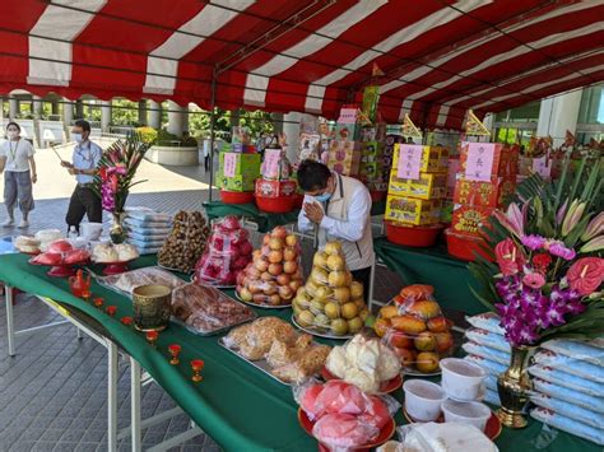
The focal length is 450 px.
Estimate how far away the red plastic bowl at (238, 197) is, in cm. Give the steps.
Opposite edges: (219, 196), (254, 198)
Real span ~ 29.1 cm
Span in the image = sqrt((254 - 219)**2 + (198 - 196)**2) = 35 px
Depth = focal length * real span / span in the image = 450 * 29.1 / 35 = 374.1 cm
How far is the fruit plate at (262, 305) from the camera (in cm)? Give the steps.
Opposite edges: (234, 293), (291, 306)
Real span ~ 22.5 cm
Span in the image = sqrt((291 - 234)**2 + (306 - 293)**2) = 58 px
Depth = focal length * real span / span in the image = 450 * 22.5 / 58 = 174.6 cm
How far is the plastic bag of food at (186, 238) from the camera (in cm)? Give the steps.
Opposite edges: (197, 210), (172, 270)
Real span ~ 31.1 cm
Span in the image = sqrt((197 - 172)**2 + (270 - 210)**2) = 65 px
Depth = focal length * real span / span in the image = 450 * 31.1 / 65 = 215.3 cm
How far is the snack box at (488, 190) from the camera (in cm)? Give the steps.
Opposite edges: (453, 190), (513, 191)
Real span ~ 31.8 cm
Span in the image = sqrt((513 - 453)**2 + (191 - 190)**2) = 60 px
Depth = focal length * real span / span in the image = 450 * 31.8 / 60 = 238.5 cm
